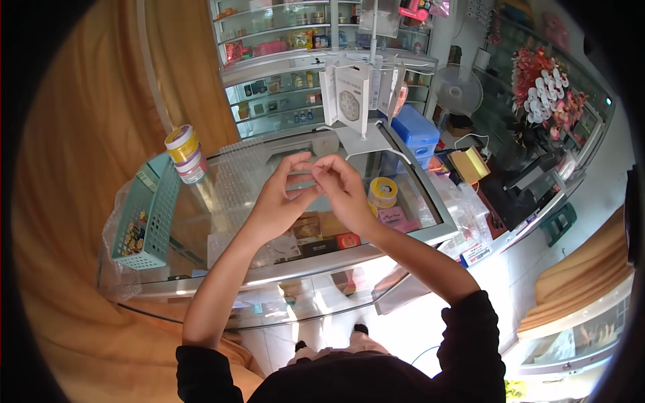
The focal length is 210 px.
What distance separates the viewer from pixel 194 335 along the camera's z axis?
217mm

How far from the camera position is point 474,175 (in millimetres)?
698

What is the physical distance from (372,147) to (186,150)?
1.403 ft

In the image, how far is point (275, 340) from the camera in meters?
1.15

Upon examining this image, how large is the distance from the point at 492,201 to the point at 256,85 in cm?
172.9

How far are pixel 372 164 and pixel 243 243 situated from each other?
0.56 metres

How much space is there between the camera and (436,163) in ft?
2.25

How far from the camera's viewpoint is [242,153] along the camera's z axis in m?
0.49

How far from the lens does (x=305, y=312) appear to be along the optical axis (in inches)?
47.12

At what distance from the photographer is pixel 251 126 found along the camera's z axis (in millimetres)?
1855

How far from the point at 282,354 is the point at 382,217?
44.13 inches

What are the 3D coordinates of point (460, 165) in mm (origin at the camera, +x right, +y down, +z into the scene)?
(550, -215, 700)

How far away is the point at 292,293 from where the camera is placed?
1303 mm

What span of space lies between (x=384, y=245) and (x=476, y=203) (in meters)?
0.57

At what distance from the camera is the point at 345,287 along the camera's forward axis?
1196mm

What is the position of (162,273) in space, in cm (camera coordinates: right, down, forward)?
(-58.3, 19.5, 53.8)

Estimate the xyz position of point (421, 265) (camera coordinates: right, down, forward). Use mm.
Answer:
(137, 68, 270)
